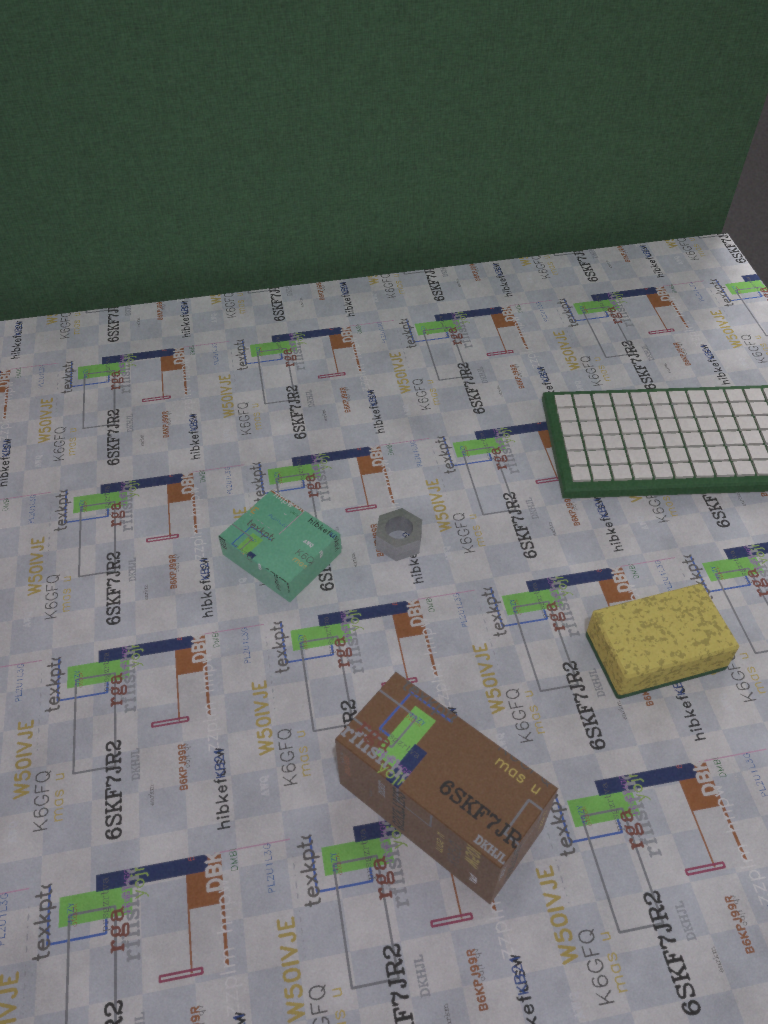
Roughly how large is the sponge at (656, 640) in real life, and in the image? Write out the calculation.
Actual span ≈ 10.2 cm
Edges: (596, 657), (724, 622)
Span in pixels = √((724 - 596)² + (657 - 622)²) = 133 px
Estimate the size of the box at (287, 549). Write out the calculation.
Actual span ≈ 8.5 cm
Edges: (242, 516), (320, 572)
Span in pixels = √((320 - 242)² + (572 - 516)²) = 96 px
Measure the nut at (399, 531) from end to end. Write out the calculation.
Actual span ≈ 4.6 cm
Edges: (399, 509), (399, 560)
Span in pixels = 560 - 509 = 51 px
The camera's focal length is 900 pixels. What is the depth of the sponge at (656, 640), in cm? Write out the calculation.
Depth = focal length × actual span / span in pixels = 900 × 10.2 / 133 = 69.0 cm
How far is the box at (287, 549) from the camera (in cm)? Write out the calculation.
Depth = focal length × actual span / span in pixels = 900 × 8.5 / 96 = 79.7 cm
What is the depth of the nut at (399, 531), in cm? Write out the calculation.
Depth = focal length × actual span / span in pixels = 900 × 4.6 / 51 = 81.2 cm
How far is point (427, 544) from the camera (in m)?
0.804
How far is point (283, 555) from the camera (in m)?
0.762
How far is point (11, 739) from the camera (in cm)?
69.1
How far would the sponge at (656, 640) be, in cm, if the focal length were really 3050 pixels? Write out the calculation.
Depth = focal length × actual span / span in pixels = 3050 × 10.2 / 133 = 233.9 cm
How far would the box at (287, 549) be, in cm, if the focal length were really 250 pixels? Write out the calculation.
Depth = focal length × actual span / span in pixels = 250 × 8.5 / 96 = 22.1 cm
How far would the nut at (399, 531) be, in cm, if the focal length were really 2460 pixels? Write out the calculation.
Depth = focal length × actual span / span in pixels = 2460 × 4.6 / 51 = 221.9 cm
